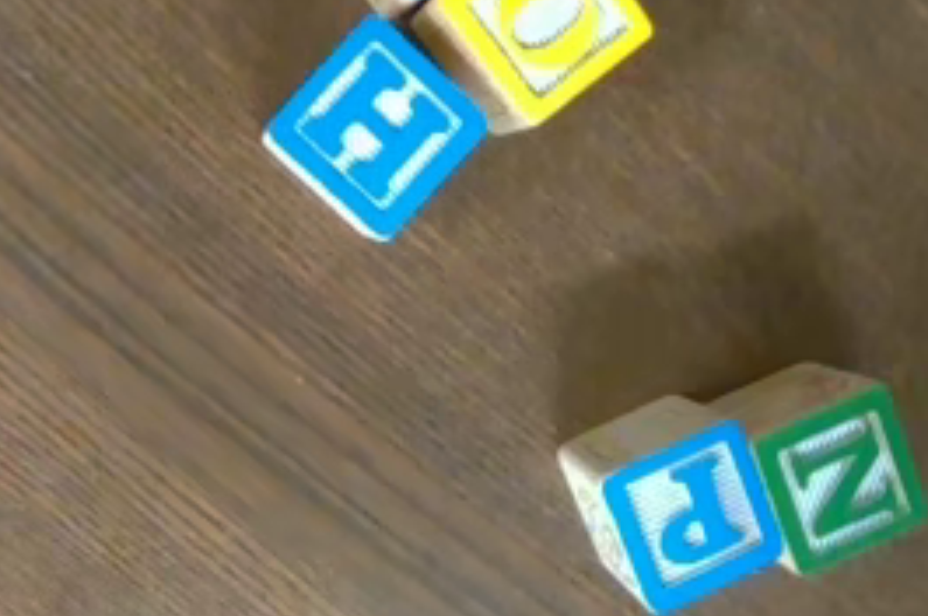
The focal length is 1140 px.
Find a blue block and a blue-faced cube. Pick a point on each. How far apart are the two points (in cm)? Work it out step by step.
Blue block: at (688, 498), depth ≈ 21.6 cm
Blue-faced cube: at (376, 131), depth ≈ 20.5 cm
Gap across the image ≈ 9.1 cm
Depth gap = 21.6 − 20.5 = 1.1 cm
Straight-line distance = √(gap across the image² + depth gap²) = √(9.1² + 1.1²) = 9.2 cm
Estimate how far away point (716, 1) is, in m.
0.244
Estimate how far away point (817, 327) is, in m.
0.250
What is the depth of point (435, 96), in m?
0.206
